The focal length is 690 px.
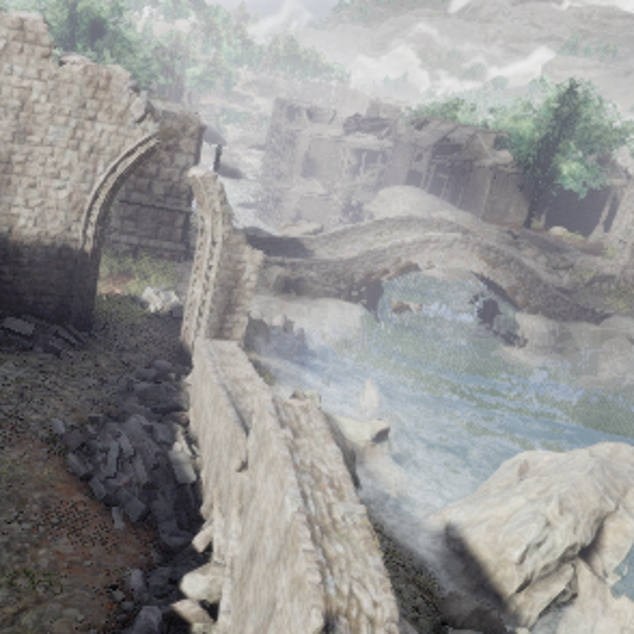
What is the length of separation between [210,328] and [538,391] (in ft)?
56.2

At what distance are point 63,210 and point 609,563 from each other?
1485cm

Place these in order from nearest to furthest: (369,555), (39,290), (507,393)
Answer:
(369,555), (39,290), (507,393)

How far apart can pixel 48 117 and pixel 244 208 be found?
148 feet

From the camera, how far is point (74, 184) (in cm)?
1664

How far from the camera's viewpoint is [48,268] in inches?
680

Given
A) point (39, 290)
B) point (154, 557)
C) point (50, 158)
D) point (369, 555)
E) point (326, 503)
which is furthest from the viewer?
point (39, 290)

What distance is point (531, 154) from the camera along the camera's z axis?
56085 millimetres

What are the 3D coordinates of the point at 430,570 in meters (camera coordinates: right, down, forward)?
(2.20, 5.00, 14.20)

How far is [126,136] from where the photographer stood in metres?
16.6

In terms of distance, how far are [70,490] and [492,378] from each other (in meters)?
23.0

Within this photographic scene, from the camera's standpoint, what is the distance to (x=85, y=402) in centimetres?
1488

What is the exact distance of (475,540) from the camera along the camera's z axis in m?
14.4

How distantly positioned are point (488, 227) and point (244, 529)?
4973 cm

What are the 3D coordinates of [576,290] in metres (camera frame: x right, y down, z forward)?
(15.88, -1.78, 43.60)

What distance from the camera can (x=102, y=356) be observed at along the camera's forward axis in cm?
1755

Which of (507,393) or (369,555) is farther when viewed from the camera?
(507,393)

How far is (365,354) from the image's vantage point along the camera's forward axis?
97.4ft

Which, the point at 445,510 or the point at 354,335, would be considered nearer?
the point at 445,510

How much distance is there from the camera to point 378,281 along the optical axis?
34.0 meters

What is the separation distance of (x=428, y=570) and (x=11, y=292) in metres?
11.9

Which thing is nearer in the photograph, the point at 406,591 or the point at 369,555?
the point at 369,555

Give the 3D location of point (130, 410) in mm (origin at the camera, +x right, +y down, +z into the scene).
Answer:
(-4019, 1974, 14645)
